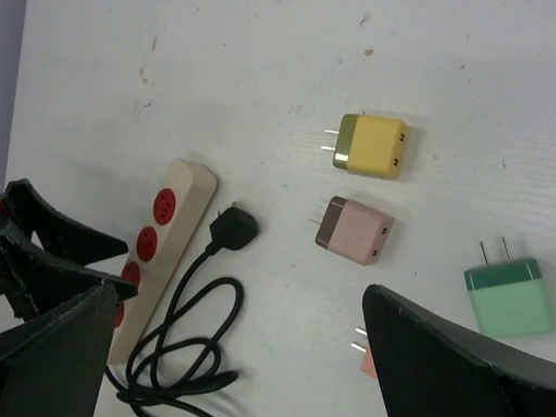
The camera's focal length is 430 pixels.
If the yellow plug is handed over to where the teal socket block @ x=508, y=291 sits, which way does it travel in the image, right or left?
Right
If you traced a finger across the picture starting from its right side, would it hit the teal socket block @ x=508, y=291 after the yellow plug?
No
